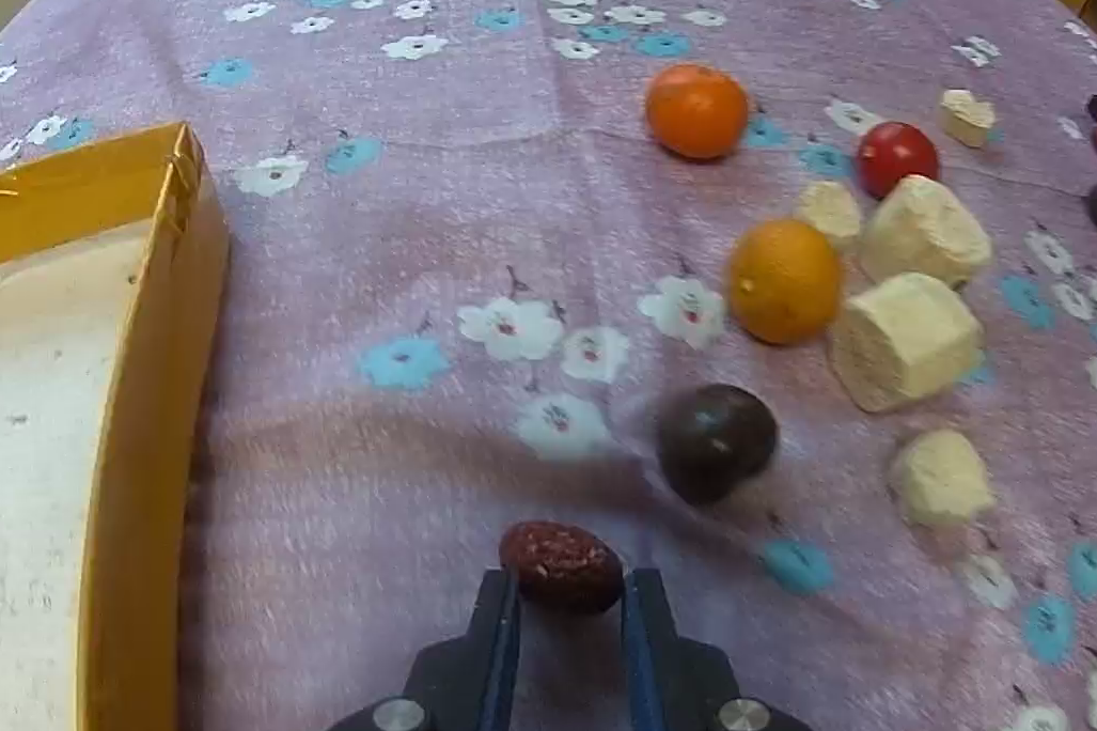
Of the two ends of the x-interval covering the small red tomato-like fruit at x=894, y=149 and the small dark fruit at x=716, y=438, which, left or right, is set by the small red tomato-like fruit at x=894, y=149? right
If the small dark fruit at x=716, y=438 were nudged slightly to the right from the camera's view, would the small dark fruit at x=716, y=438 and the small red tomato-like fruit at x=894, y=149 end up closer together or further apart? closer together
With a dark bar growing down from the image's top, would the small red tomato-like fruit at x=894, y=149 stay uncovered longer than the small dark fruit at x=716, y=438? no
